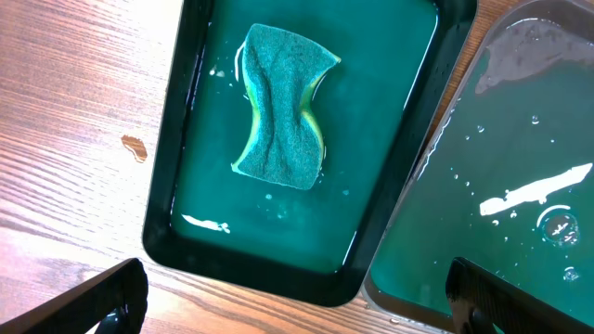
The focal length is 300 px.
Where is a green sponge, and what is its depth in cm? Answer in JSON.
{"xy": [288, 61], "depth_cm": 21.1}
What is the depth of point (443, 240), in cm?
28.6
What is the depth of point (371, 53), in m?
0.238
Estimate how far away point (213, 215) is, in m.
0.276
